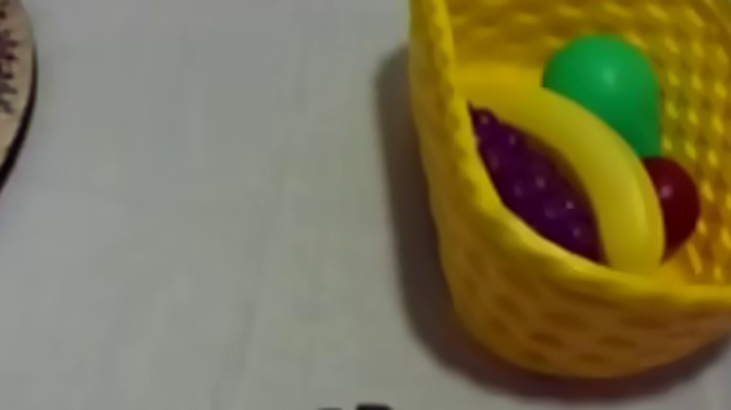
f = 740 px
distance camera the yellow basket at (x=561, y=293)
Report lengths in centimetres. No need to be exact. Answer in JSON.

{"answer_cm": 23}

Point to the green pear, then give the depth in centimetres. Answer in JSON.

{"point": [604, 82], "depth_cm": 35}

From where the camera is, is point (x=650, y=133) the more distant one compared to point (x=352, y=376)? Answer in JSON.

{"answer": true}

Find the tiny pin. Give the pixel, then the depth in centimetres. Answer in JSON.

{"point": null, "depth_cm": null}

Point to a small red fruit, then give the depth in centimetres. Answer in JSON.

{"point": [674, 198], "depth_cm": 33}

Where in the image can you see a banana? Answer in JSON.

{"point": [599, 162]}

